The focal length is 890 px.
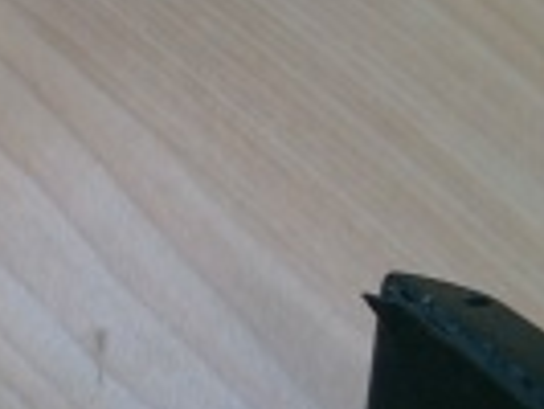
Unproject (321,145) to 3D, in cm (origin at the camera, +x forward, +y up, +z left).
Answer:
(18.3, 1.1, -0.8)

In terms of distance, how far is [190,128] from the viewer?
17.6 cm

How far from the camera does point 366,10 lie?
206mm

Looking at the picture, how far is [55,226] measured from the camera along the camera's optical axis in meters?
0.156

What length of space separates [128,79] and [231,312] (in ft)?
0.172

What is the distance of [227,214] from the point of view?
6.62 inches

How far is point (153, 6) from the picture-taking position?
190 millimetres

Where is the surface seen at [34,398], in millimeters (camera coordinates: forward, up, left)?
(138, -31, 38)

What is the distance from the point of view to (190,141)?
174 millimetres

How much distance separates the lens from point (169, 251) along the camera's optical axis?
0.526 feet

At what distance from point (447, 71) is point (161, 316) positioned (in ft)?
0.284

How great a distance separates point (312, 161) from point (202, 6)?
42 millimetres

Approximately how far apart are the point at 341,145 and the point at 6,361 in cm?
8.0

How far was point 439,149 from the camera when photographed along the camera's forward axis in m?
0.191

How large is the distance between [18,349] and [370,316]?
6.3 cm

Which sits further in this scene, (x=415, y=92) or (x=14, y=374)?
(x=415, y=92)

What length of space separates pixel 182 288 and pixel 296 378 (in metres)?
0.025

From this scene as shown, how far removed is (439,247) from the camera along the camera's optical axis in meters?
0.178

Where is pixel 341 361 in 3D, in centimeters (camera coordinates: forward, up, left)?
(16.0, -2.7, -1.1)
